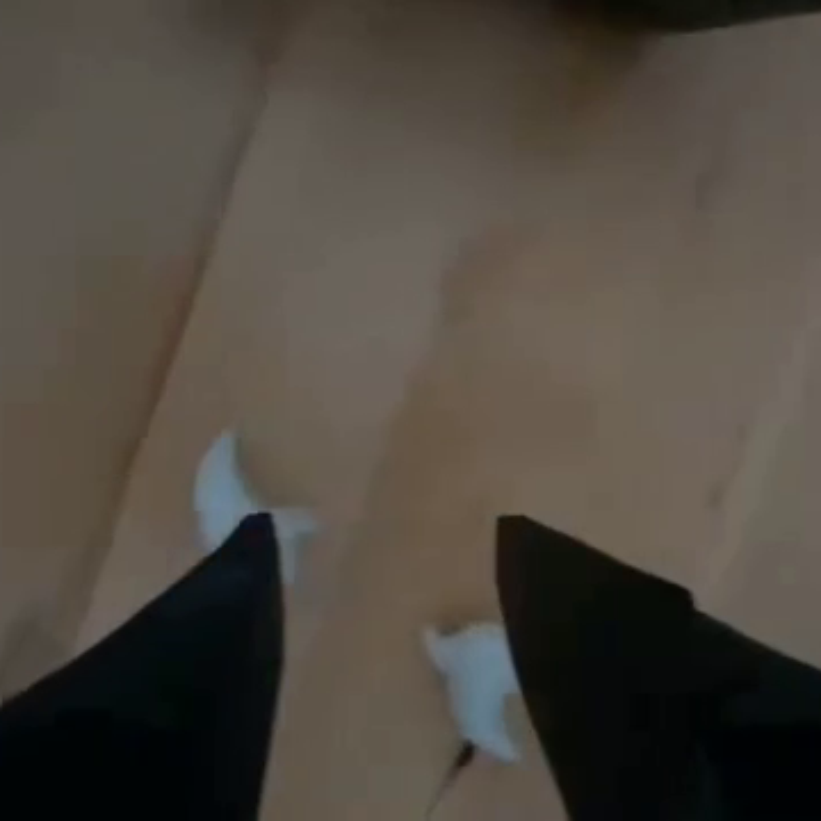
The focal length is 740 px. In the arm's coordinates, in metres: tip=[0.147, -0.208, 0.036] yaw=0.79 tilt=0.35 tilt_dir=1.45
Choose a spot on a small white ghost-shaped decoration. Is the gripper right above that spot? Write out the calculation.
Small white ghost-shaped decoration: pixel (470, 653)
Spot straight below the gripper: (324, 482)
Offset right in the image: about 0.032 m
Offset up in the image: about -0.041 m
Image right, in the arm's axes = (cos(yaw), sin(yaw)) = (cos(0.79), sin(0.79)) = (0.704, 0.710)
Image up, in the arm's axes = (-sin(yaw), cos(yaw)) = (-0.710, 0.704)
Move = offset right * image right + offset up * image up = 0.032 * (0.704, 0.710) + (-0.041) * (-0.710, 0.704) = (0.052, -0.006) m
Goal = tip + move = (0.147, -0.208) + (0.052, -0.006) = (0.199, -0.214) m
Length of the move = sqrt(0.052^2 + (-0.006)^2) = 0.052 m
Lined up (within 0.02 m)? 0.052 >= 0.02, so no
